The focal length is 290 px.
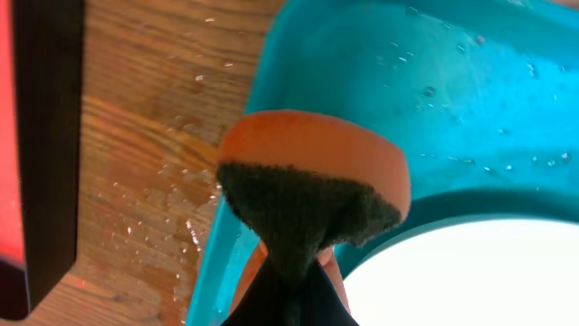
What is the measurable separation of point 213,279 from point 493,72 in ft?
0.656

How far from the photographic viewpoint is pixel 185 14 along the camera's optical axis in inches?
5.81

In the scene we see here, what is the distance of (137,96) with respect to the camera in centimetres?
17.0

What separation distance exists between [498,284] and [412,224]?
0.201 feet

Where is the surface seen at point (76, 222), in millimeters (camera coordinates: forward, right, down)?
(217, -159, 43)

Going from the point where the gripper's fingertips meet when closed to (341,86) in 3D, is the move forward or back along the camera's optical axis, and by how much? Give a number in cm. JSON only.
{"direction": "forward", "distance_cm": 4.7}

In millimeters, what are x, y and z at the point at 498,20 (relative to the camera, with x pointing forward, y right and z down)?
(114, 82, -56)

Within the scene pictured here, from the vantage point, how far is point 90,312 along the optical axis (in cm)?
25.9

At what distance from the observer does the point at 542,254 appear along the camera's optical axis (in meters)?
0.152

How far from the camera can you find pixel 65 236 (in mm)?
209

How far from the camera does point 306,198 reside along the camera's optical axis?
0.259 feet

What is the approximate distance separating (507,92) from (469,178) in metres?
0.043

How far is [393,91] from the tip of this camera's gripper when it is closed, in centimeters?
9.4

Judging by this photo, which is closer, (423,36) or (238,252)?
(423,36)

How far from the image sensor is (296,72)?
14.3 centimetres

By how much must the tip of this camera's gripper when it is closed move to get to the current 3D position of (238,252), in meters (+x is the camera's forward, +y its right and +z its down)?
(0.099, -0.033, 0.024)

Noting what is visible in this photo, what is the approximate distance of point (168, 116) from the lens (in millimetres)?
171

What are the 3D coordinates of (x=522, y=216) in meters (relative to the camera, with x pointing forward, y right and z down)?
(0.148, 0.118, 0.027)

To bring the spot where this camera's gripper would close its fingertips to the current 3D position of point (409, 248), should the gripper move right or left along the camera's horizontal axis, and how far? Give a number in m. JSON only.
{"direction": "right", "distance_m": 0.067}

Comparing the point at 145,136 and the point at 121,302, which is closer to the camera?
the point at 145,136

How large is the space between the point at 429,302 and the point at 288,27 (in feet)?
0.568

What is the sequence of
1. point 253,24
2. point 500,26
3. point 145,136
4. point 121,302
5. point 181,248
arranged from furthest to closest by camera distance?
point 121,302
point 181,248
point 145,136
point 253,24
point 500,26

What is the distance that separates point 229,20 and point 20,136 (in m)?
0.118

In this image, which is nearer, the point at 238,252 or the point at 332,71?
the point at 332,71

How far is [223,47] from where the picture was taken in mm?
150

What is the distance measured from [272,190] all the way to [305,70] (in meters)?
0.082

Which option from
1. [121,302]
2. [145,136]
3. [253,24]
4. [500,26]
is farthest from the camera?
[121,302]
